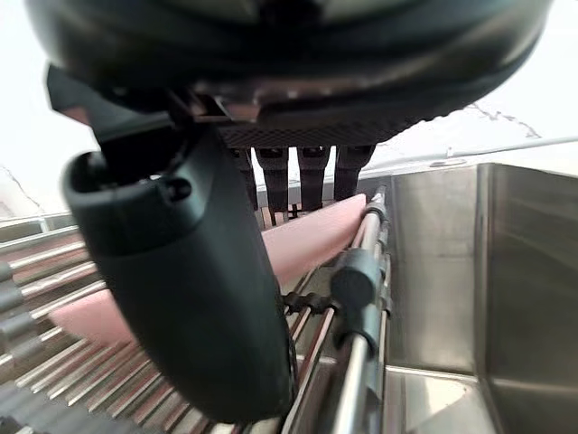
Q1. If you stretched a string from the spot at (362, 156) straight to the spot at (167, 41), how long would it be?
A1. My estimate is 9.6 centimeters.

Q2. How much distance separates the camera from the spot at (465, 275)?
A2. About 21.7 centimeters from the camera.

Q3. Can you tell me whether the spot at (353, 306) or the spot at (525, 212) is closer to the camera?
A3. Pretty sure it's the spot at (353, 306).

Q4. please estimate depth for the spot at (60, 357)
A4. Roughly 16.3 centimeters.

